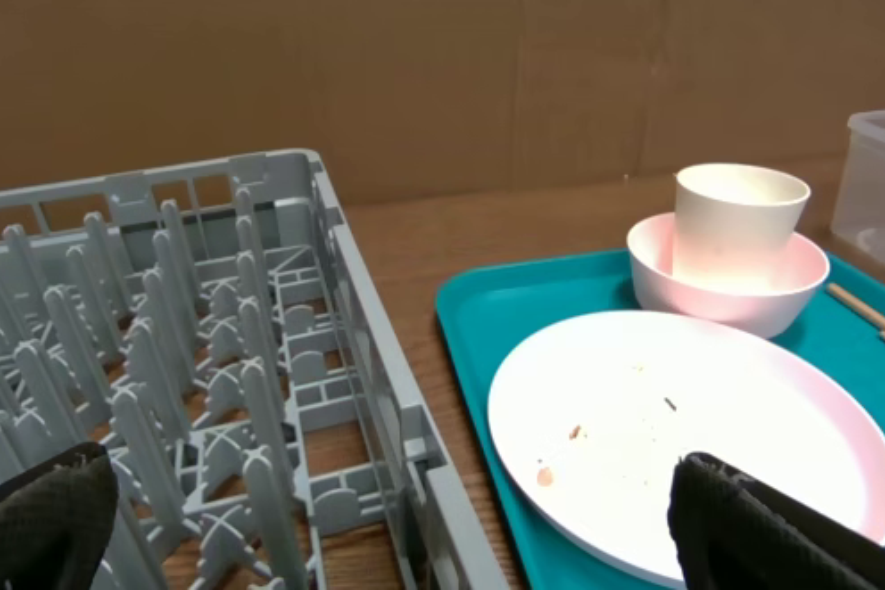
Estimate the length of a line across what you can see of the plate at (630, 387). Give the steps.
Physical span ≈ 18.3 cm
Edge pixels: (510, 476), (858, 402)
Apparent span = √((858 − 510)² + (476 − 402)²) = 356 px
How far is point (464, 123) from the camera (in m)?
0.58
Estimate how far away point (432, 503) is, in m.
0.17
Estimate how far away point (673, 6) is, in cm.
54.5
